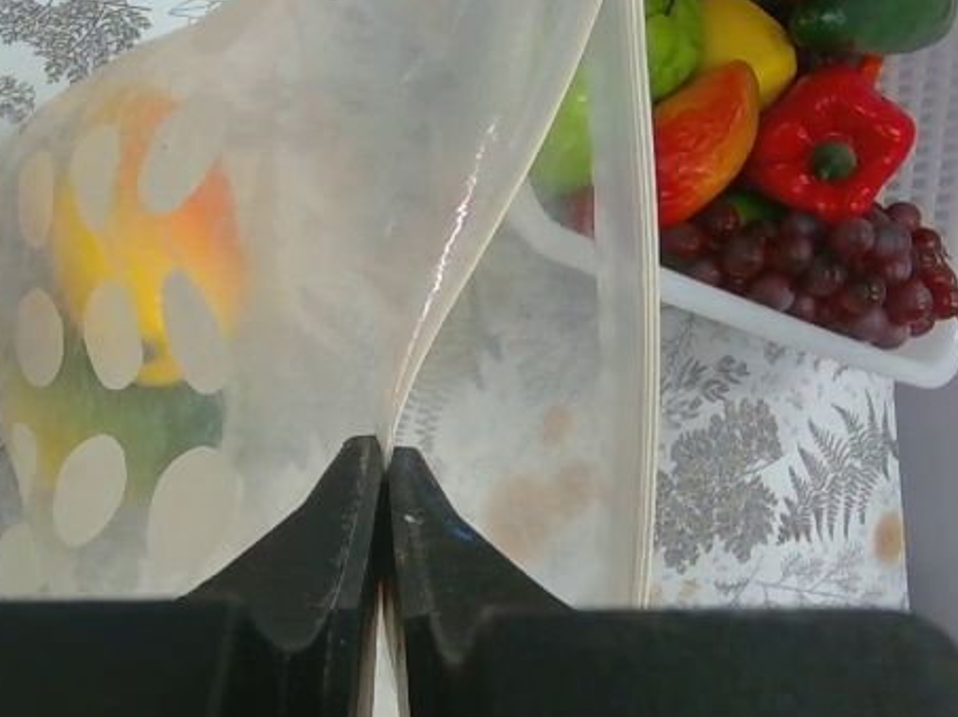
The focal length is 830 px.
Q: How much is the width of the red pepper near (834,138), in inches?
A: 2.9 inches
Q: how far the basket near (946,85) from the red pepper near (834,138)
(Unit: inches)
A: 5.7 inches
Q: depth of the red pepper near (834,138)
(Unit: inches)
A: 16.5 inches
Q: How far does the basket near (946,85) lie from the point of view of this shot, in inches?
A: 19.5 inches
